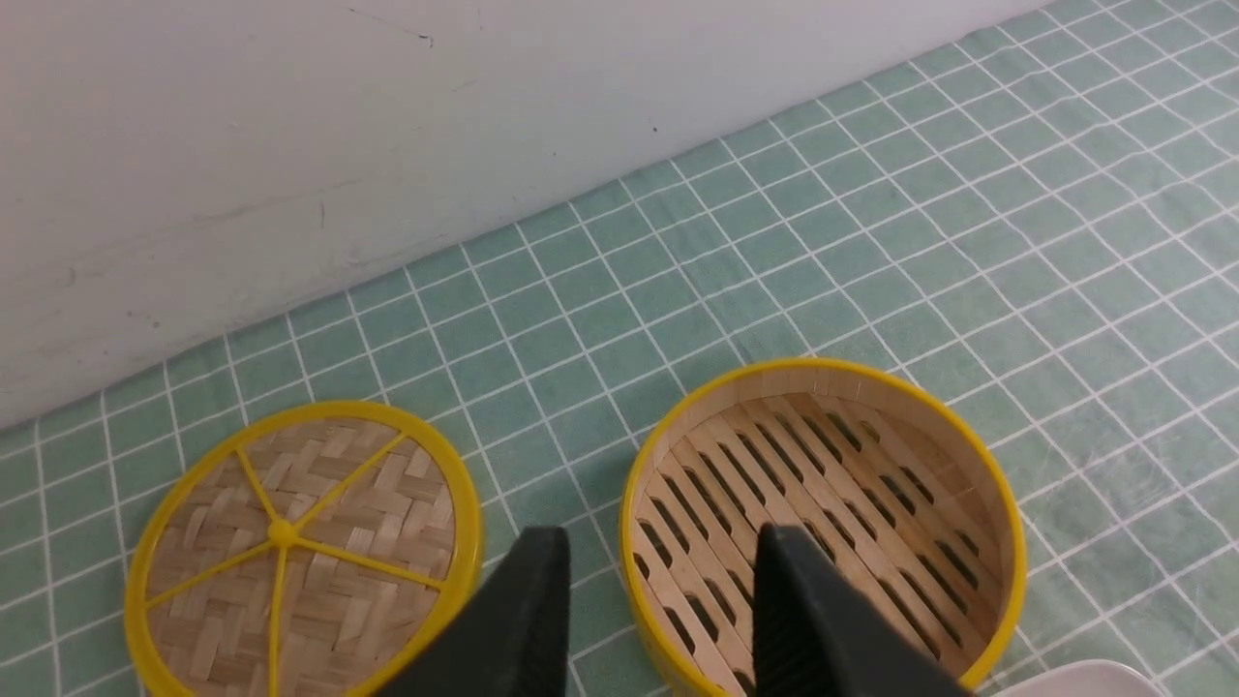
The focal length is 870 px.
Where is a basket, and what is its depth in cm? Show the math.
Location: (307, 560)
Edge pixels: (137, 550), (480, 547)
Apparent size = √((480 − 137)² + (550 − 547)²) = 343 px
Physical size ≈ 22.4 cm
Distance from the camera = focal length × physical size ÷ apparent size = 870 × 22.4 ÷ 343 = 56.8 cm
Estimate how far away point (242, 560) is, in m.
0.544
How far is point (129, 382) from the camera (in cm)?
67.4
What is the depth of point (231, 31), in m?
0.509
